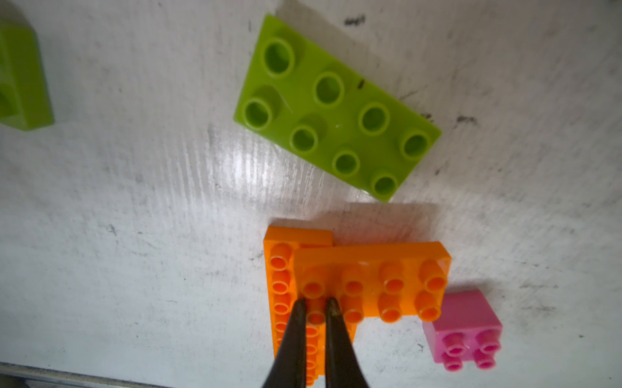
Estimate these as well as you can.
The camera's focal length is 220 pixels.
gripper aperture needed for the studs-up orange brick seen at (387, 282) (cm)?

3.3 cm

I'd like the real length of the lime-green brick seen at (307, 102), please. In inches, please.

2.5 in

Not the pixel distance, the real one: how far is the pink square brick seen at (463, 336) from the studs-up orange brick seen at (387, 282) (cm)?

6.3 cm

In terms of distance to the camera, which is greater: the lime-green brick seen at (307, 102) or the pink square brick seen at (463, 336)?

the pink square brick

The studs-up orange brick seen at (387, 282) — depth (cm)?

9.1 cm

